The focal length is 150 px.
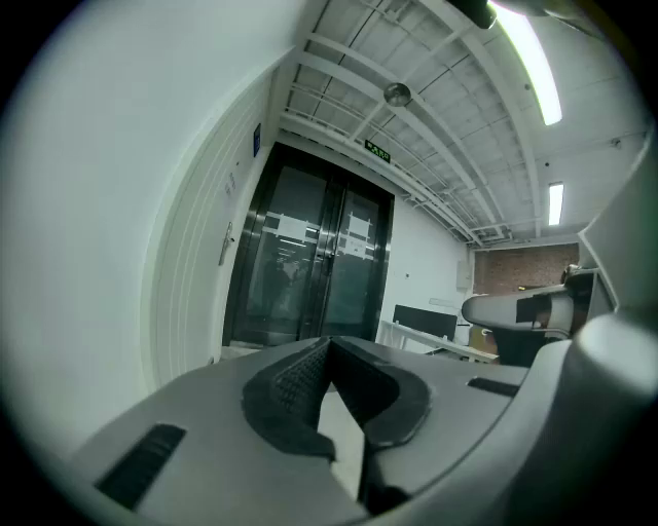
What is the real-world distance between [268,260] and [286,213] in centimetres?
58.1

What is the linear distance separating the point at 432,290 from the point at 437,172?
2.02 m

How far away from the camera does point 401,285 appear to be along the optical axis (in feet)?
7.33

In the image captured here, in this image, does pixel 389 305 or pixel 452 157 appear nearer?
pixel 452 157

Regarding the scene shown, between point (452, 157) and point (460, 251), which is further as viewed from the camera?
point (460, 251)

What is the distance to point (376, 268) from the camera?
2194mm

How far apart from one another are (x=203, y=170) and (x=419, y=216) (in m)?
3.01

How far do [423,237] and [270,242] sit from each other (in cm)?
248.3

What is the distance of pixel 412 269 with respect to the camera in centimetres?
235.7

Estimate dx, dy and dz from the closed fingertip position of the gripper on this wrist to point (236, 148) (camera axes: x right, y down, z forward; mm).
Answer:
(-530, -701, 571)

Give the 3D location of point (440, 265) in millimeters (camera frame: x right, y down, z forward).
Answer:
(2218, 53, 2725)

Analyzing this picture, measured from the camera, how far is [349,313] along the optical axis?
1971mm

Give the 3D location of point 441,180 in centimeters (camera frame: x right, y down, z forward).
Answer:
(163.1, -120.9, 182.0)

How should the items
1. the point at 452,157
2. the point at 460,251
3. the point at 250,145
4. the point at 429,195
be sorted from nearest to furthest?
the point at 250,145, the point at 452,157, the point at 429,195, the point at 460,251

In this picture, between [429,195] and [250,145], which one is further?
[429,195]

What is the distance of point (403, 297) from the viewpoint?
7.359 feet

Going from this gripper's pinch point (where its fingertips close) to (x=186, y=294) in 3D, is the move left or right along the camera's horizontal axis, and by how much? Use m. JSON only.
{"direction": "left", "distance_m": 0.663}

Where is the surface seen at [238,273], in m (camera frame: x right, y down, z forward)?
(-0.913, 0.109, 1.416)

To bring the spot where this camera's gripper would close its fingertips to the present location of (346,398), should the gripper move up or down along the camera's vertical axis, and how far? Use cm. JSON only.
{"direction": "down", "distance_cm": 3.6}

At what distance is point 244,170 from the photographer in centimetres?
97.2

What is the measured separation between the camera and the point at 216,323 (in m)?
1.06

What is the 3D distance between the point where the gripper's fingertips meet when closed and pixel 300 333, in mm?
1799

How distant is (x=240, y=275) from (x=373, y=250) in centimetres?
174.3

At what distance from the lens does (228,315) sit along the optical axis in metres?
1.36

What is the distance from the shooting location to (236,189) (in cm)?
97.2

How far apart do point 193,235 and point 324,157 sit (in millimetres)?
1885

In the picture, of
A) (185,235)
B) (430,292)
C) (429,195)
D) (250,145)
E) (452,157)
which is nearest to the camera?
(185,235)
